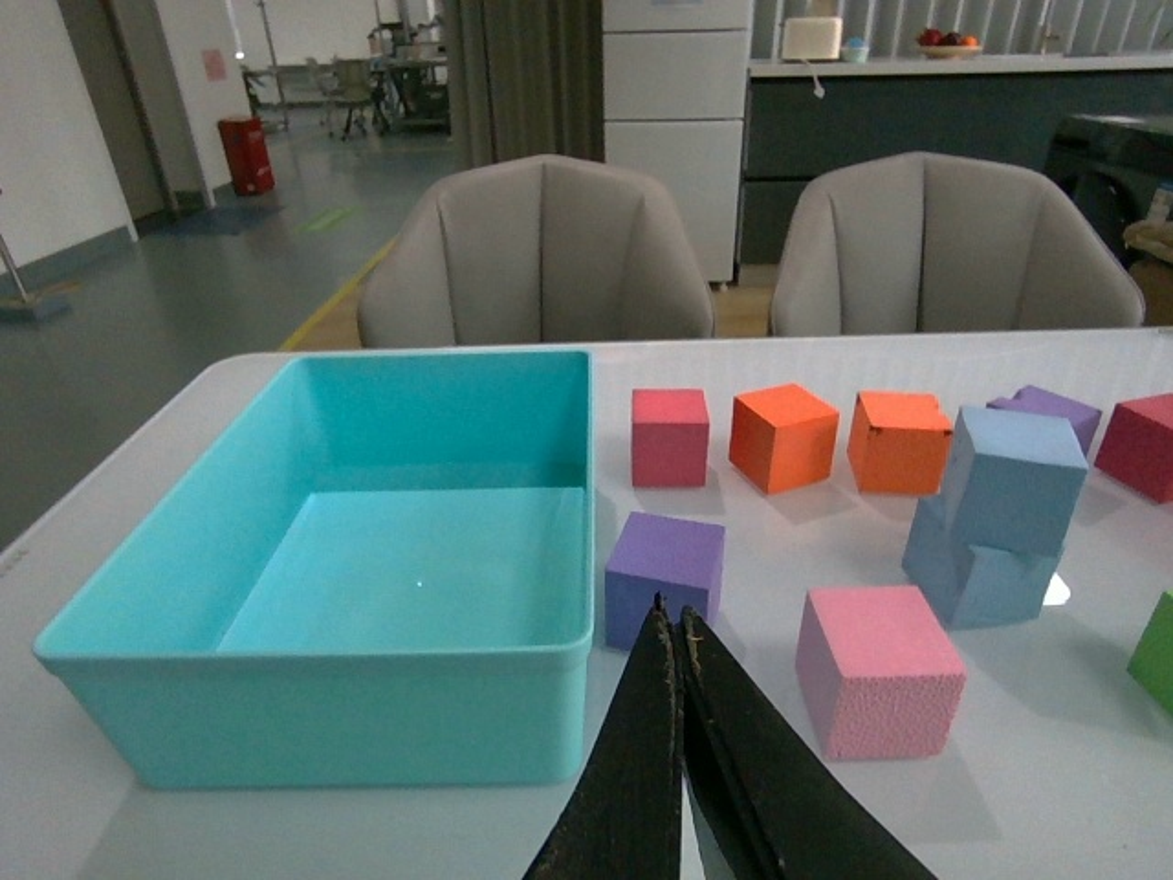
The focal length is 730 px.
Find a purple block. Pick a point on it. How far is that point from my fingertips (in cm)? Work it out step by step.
Where the fingertips would meet: at (650, 604), depth ≈ 10.2 cm
Purple block: at (669, 558), depth ≈ 41.0 cm
Ahead = object depth - fingertip depth = 41.0 - 10.2 = 30.8 cm
Right of the fingertips ≈ 3.8 cm
Down from the fingertips ≈ 3.9 cm
Distance = sqrt(ahead^2 + right^2 + down^2) = sqrt(30.8^2 + 3.8^2 + 3.9^2) = 31.3 cm
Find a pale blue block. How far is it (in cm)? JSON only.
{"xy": [1016, 472], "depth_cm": 39.0}
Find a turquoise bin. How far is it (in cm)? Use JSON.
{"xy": [352, 604], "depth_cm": 47.3}
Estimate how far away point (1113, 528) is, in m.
0.53
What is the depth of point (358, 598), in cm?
47.7
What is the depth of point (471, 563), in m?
0.51
